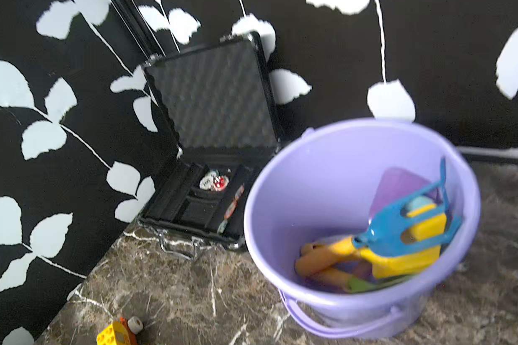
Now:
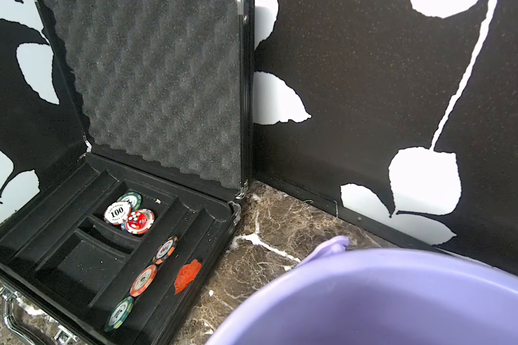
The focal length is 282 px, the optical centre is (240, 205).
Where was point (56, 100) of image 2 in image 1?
[156, 129]
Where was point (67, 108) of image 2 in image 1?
[163, 133]
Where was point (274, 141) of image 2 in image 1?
[293, 111]
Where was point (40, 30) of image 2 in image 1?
[142, 89]
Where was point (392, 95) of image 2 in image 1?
[350, 59]
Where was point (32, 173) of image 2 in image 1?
[149, 178]
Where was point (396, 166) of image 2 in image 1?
[371, 99]
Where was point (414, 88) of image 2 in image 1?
[360, 51]
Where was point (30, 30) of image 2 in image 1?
[138, 91]
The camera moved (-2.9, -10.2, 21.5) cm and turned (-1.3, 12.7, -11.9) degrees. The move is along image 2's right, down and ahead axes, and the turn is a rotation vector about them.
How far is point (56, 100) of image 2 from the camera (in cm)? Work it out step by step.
In image 1: (156, 129)
Lens distortion: small, but non-square pixels can throw off triangulation
Estimated depth ~ 48.7 cm
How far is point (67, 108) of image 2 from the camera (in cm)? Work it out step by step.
In image 1: (163, 133)
Lens distortion: small, but non-square pixels can throw off triangulation
Estimated depth ~ 50.5 cm
